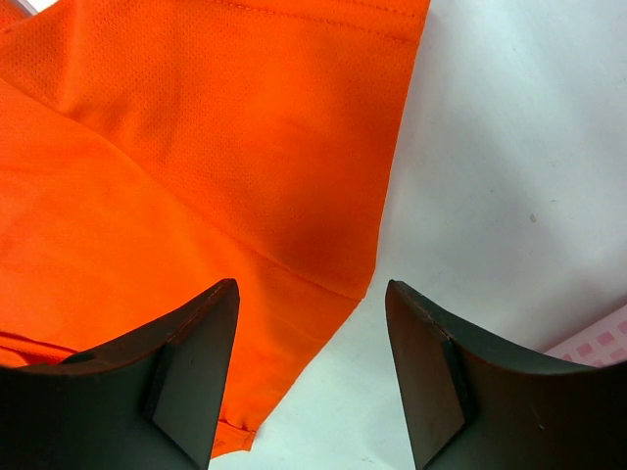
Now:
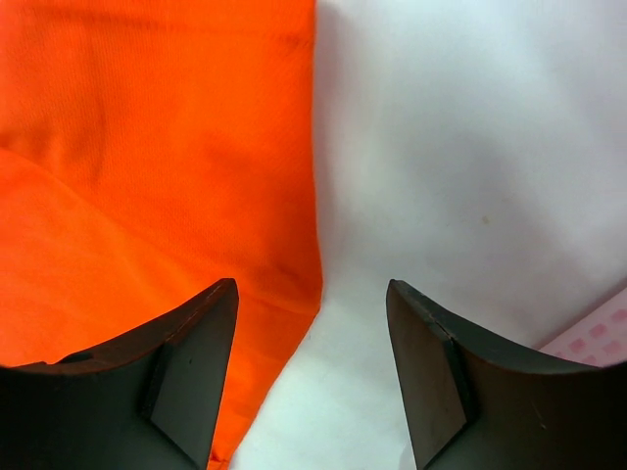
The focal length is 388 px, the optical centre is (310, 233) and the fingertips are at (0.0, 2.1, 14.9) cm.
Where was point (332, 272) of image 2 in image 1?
[384, 259]
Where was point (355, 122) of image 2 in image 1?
[427, 118]
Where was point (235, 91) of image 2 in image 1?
[323, 79]
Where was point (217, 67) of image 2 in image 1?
[305, 53]
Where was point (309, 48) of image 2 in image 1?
[414, 49]
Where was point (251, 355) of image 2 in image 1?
[295, 334]
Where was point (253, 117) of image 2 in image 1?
[338, 106]
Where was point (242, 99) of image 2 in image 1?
[329, 88]
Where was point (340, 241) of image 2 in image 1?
[395, 228]
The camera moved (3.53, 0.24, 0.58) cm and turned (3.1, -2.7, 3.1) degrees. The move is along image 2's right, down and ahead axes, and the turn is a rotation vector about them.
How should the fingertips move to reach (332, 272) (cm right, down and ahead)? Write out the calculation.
Match in image 1: (384, 259)
Lens distortion: small
With the camera's turn undone = (384, 259) rotated by (-3.1, 2.7, -3.1) degrees = (405, 276)
Shift in x = 405 - 332 = 73 px
Pixels from centre = 405 - 310 = 95 px
Depth = (focal length · move right - pixels from centre · move ahead) / shift = (388 · 3.53 - 95 · 0.58) / 73 = (1369.64 - 55.1) / 73 = 1314.54 / 73 = 18.0 cm
Right of the camera = (x - centre x) · depth / focal length = (332 - 310) · 18.0 / 388 = 1.0 cm
Down from the camera = (y - centre y) · depth / focal length = (272 - 233) · 18.0 / 388 = 1.8 cm
From the fingertips = (right, down, depth) - fingertips = (1.0, 1.8, 18.0) - (0.0, 2.1, 14.9) = (1.0, -0.3, 3.1) cm
Is that point where the fingertips would close? no
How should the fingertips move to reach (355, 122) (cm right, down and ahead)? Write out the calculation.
Match in image 1: (427, 118)
Lens distortion: small
With the camera's turn undone = (427, 118) rotated by (-3.1, 2.7, -3.1) degrees = (439, 132)
Shift in x = 439 - 355 = 84 px
Pixels from centre = 439 - 310 = 129 px
Depth = (focal length · move right - pixels from centre · move ahead) / shift = (388 · 3.53 - 129 · 0.58) / 84 = (1369.64 - 74.82) / 84 = 1294.82 / 84 = 15.4 cm
Right of the camera = (x - centre x) · depth / focal length = (355 - 310) · 15.4 / 388 = 1.8 cm
Down from the camera = (y - centre y) · depth / focal length = (122 - 233) · 15.4 / 388 = -4.4 cm
From the fingertips = (right, down, depth) - fingertips = (1.8, -4.4, 15.4) - (0.0, 2.1, 14.9) = (1.8, -6.5, 0.5) cm
Is that point where the fingertips would close? no
